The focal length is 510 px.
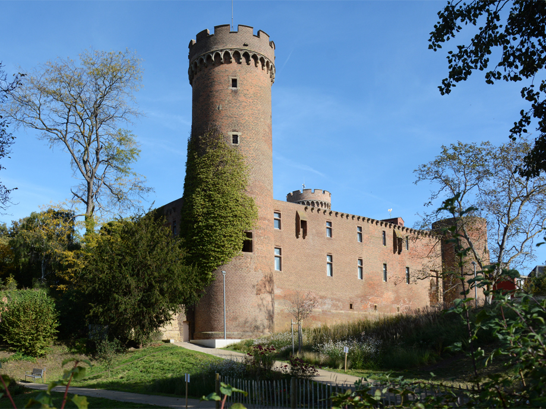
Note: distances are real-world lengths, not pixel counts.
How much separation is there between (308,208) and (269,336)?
11.9 m

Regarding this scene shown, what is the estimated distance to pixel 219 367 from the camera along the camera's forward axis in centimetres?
1574

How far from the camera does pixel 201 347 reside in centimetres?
2557

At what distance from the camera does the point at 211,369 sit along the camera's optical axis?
1615 cm

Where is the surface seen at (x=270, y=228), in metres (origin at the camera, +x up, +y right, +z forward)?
(-1.41, -0.18, 30.16)

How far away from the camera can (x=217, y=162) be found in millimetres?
28955

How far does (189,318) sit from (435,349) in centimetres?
1551

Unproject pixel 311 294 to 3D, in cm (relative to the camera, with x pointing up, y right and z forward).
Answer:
(-608, 262, 3439)

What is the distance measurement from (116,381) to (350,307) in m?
21.8

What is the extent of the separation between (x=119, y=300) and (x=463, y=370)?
14.5m

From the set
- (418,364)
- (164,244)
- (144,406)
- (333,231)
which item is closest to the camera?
(144,406)

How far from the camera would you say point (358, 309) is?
37.6 m

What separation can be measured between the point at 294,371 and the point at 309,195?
121 feet

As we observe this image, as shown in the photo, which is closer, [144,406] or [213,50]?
[144,406]

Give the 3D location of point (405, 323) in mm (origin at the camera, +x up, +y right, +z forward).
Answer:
(-4778, 5302, 20269)

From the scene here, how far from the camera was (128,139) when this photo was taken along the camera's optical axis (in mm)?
34490

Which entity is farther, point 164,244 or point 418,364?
point 164,244

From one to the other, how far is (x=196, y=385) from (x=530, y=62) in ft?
39.1

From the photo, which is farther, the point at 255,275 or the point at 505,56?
the point at 255,275

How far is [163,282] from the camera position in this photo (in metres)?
23.7

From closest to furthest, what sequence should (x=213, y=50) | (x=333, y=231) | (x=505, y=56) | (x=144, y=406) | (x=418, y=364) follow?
(x=505, y=56) → (x=144, y=406) → (x=418, y=364) → (x=213, y=50) → (x=333, y=231)

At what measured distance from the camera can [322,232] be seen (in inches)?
1439

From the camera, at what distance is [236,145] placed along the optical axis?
29371mm
